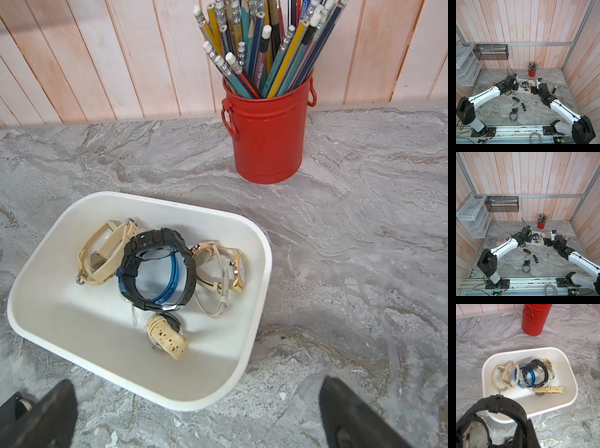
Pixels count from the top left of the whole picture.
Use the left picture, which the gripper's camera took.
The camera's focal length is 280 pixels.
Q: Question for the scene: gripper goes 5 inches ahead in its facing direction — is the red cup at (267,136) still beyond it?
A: Yes
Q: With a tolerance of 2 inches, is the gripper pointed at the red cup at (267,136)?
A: No
